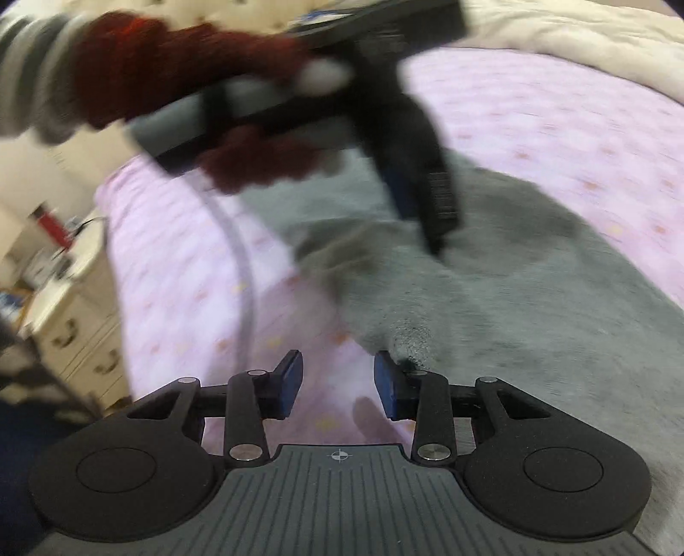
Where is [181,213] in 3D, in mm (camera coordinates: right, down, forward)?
(-209, -93, 387)

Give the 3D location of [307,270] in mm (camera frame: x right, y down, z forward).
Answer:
(-21, -9, 247)

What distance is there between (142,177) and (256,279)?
0.468 metres

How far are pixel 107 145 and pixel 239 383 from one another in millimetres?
890

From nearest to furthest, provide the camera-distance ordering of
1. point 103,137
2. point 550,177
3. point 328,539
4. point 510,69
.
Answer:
point 328,539 < point 550,177 < point 510,69 < point 103,137

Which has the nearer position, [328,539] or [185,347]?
[328,539]

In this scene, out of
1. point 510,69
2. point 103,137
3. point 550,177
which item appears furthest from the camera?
point 103,137

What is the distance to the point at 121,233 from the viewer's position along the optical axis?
17.42 inches

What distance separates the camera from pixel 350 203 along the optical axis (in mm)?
282

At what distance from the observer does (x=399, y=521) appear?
0.039m

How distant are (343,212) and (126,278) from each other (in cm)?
31.3

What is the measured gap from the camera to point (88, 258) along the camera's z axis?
479 mm

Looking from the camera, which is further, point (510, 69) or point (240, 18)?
point (240, 18)

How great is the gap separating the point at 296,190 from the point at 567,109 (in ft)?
1.238

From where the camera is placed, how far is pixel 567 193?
23.0 centimetres

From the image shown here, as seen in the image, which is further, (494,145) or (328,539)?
(494,145)

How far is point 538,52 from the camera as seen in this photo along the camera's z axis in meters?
0.405

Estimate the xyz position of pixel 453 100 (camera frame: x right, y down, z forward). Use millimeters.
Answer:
(158, -241, 348)

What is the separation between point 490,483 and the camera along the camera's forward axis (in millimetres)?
44

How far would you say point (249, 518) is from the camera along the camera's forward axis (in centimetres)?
3.9

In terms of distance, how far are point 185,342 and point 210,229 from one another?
136 mm

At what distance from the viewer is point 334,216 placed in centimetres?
27.8

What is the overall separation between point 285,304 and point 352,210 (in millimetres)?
104
